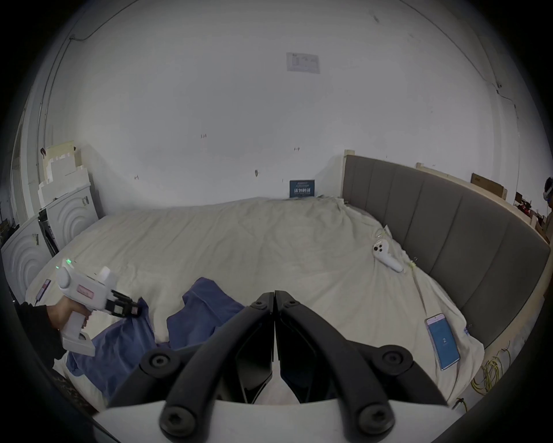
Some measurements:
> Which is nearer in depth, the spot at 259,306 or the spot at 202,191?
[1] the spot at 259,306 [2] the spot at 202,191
1
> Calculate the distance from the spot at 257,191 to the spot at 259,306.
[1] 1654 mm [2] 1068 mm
2
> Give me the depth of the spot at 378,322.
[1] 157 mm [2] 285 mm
2
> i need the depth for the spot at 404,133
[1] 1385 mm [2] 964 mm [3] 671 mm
2
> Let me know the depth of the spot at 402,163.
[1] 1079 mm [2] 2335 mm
1
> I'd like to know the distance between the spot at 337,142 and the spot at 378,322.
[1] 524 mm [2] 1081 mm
2
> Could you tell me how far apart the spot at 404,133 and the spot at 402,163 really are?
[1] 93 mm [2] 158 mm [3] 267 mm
3
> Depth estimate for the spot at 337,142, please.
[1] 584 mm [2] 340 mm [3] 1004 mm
3
